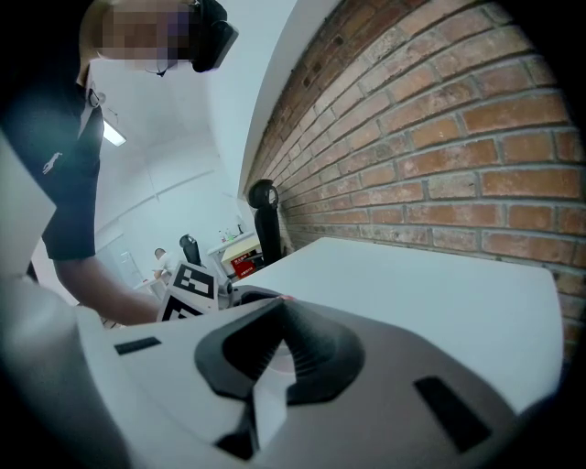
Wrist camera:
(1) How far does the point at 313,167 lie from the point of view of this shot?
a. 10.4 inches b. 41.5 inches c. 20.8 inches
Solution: c. 20.8 inches
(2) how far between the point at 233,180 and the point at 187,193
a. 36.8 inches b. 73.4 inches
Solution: a. 36.8 inches
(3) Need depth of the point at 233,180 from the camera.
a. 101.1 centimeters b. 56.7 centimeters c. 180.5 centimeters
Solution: c. 180.5 centimeters
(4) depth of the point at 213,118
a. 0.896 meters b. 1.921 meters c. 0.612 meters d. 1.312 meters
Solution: d. 1.312 meters
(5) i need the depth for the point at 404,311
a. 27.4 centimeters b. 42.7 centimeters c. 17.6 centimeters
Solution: c. 17.6 centimeters
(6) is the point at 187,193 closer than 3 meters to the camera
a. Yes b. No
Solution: a. Yes
